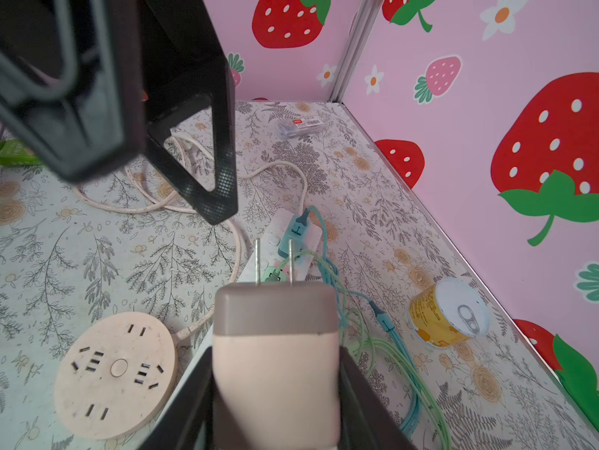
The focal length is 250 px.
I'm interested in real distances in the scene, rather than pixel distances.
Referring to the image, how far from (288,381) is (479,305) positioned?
38.0cm

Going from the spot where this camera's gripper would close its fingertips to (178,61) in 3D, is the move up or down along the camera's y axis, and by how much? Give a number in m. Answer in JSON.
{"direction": "up", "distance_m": 0.126}

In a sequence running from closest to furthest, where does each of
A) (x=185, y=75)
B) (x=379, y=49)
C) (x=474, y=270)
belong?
(x=185, y=75), (x=474, y=270), (x=379, y=49)

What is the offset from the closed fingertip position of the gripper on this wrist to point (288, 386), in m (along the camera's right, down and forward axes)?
(0.006, -0.002, -0.017)

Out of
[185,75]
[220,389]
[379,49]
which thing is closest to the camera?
[220,389]

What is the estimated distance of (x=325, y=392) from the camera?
80 millimetres

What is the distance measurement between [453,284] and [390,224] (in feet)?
0.504

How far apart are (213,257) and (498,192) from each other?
48.7cm

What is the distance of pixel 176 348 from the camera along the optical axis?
0.898 feet

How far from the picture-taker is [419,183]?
592 mm

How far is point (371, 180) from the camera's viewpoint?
1.831 feet

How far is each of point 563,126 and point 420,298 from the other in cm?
30.3

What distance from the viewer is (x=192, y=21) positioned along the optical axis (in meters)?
0.107

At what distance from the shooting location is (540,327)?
0.445 metres

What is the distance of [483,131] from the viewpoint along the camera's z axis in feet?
1.554

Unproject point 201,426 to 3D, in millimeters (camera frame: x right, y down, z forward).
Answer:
(-29, 54, 71)

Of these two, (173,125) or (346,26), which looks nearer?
(173,125)

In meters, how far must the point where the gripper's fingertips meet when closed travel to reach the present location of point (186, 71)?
0.137

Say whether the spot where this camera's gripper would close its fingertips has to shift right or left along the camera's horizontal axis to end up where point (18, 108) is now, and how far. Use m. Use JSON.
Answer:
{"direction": "left", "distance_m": 0.041}

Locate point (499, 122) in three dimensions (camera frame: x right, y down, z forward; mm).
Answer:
(332, -161, 451)

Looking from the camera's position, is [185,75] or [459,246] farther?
[459,246]

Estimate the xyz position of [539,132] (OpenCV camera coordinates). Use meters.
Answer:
(0.358, -0.130, 0.412)

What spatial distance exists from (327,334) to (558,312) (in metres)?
0.520

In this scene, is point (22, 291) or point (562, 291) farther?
point (562, 291)

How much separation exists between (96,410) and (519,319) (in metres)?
0.606

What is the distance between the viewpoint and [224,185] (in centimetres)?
11.9

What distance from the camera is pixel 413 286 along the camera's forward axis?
43.0 cm
